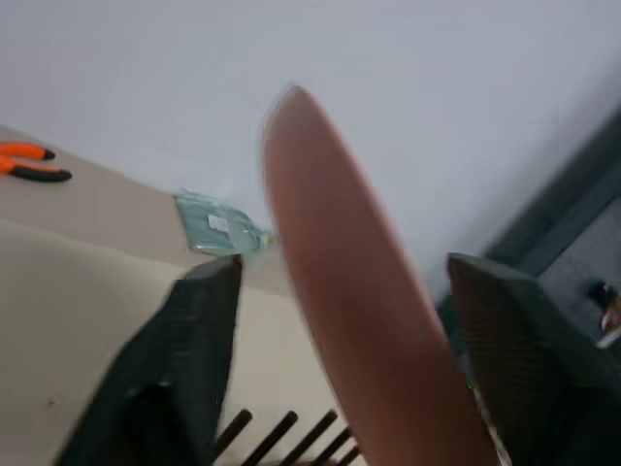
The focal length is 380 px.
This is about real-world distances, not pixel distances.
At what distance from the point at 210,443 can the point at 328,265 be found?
44 mm

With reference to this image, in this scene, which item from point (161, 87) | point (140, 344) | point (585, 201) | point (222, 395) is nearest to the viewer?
point (140, 344)

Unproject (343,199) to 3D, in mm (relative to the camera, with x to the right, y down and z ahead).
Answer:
(7, -8, 89)

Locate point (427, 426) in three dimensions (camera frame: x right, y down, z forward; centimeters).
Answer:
(2.4, 4.0, 7.8)

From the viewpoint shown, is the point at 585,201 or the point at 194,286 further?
the point at 585,201

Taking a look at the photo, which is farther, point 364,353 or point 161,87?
point 161,87

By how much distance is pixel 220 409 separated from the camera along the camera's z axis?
0.280 feet

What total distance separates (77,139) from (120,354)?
0.528 meters

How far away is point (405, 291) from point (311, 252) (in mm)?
24

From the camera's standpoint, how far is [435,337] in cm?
8.3

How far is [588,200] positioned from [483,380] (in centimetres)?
103.7

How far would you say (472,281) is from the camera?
8.7 centimetres

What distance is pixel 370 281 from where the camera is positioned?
0.270ft

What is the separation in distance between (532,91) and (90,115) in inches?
33.32

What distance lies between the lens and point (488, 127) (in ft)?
2.698

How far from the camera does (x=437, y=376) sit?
3.14 inches

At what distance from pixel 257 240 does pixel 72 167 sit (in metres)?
0.270

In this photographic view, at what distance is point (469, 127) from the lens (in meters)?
0.802

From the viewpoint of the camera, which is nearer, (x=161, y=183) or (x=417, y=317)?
(x=417, y=317)

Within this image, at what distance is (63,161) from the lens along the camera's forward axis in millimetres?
478

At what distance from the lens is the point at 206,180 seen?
61.3 centimetres

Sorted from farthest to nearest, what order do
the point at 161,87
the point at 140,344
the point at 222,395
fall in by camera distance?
the point at 161,87 > the point at 222,395 > the point at 140,344

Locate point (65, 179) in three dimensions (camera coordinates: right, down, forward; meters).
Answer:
(-0.289, -0.065, 0.446)
